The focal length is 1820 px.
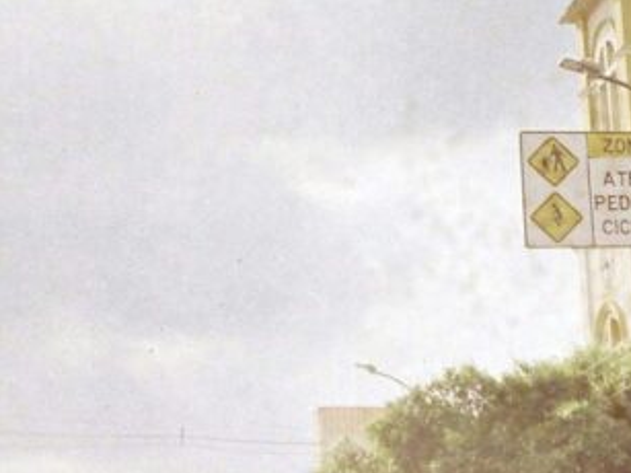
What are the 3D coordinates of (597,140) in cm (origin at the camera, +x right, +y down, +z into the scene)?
(301, -102, 1937)

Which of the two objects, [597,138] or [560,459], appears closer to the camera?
[597,138]

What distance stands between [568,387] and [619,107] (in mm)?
16862

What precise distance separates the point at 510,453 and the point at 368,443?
158 inches

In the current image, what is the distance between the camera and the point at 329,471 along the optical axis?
36542 mm

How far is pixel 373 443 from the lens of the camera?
36.0 m

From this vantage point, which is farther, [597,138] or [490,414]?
[490,414]

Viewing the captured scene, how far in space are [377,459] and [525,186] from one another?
16949 millimetres

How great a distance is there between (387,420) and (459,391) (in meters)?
1.50

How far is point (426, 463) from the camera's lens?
34390 millimetres

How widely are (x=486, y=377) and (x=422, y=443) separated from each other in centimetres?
178

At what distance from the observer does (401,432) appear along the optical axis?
35232mm

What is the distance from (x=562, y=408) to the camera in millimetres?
34312

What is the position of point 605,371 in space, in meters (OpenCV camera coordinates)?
(5.79, 2.69, 36.37)

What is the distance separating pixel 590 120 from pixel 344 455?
19.9 meters

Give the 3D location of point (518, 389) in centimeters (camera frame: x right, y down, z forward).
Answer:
(393, 295, 3517)

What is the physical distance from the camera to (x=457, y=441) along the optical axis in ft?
112

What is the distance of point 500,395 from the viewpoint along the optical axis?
35.2m

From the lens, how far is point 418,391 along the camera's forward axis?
35596 mm

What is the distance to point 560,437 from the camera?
3358 cm

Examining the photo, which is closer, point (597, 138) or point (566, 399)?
point (597, 138)
